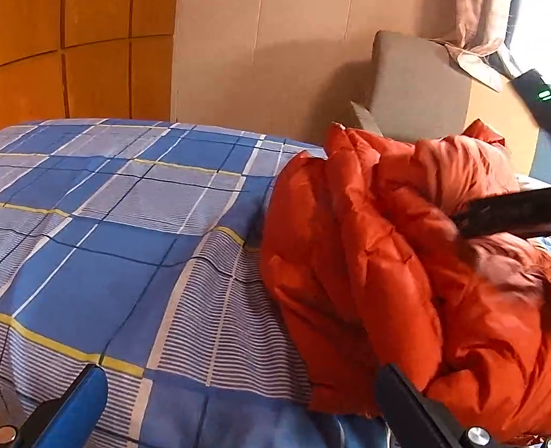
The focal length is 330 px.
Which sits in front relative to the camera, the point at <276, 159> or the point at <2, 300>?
The point at <2, 300>.
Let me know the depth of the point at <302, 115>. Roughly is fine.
1.52 m.
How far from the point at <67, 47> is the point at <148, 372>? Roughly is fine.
1.08 m.
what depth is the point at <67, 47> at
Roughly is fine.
0.78 m.
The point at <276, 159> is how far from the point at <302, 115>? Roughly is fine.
1.11 m.
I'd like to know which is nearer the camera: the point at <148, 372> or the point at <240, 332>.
The point at <148, 372>.
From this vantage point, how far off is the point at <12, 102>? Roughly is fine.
0.64 m.
